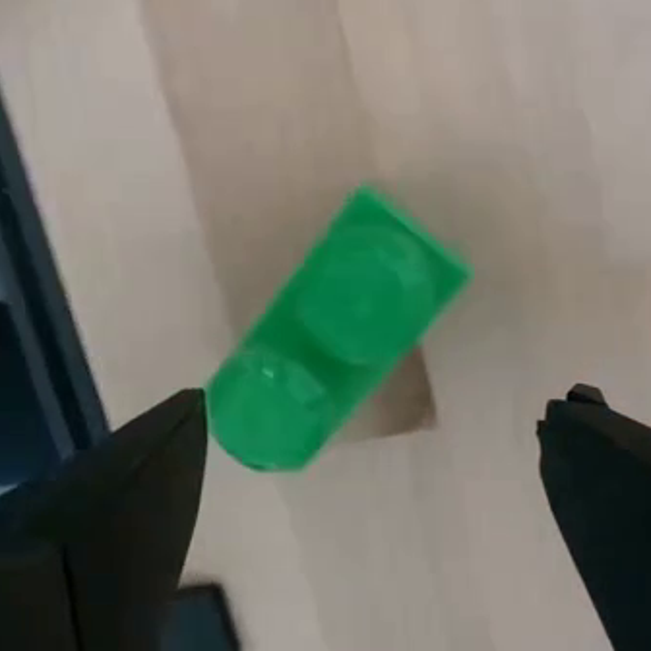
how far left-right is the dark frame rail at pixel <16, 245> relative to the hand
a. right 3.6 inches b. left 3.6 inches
b.
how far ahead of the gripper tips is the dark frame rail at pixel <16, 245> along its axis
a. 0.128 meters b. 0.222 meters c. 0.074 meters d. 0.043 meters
c.
